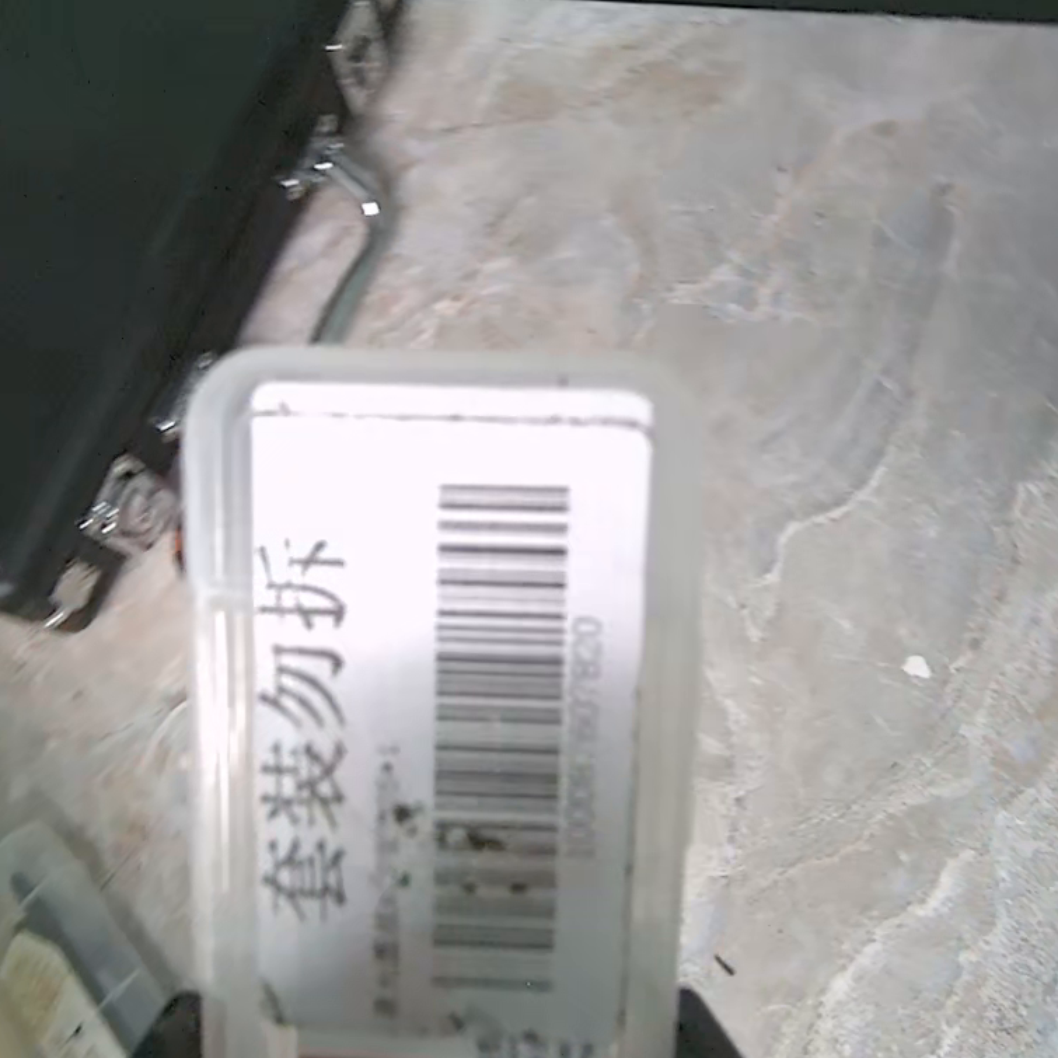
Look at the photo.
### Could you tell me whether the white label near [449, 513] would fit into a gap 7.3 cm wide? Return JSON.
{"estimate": true}

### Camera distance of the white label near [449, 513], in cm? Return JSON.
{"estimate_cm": 7.7}

